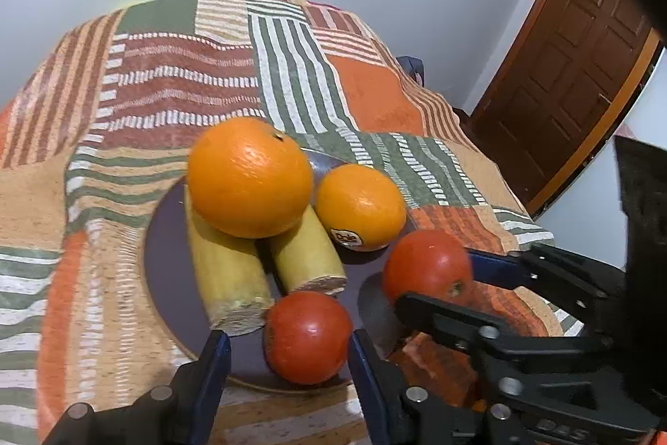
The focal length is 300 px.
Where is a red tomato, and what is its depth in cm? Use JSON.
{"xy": [307, 332], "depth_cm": 12.9}
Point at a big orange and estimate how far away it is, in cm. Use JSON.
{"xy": [251, 178], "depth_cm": 12.5}
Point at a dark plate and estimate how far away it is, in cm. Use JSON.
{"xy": [168, 267], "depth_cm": 16.5}
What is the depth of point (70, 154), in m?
0.20
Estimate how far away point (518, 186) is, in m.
1.46
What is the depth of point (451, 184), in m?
0.27
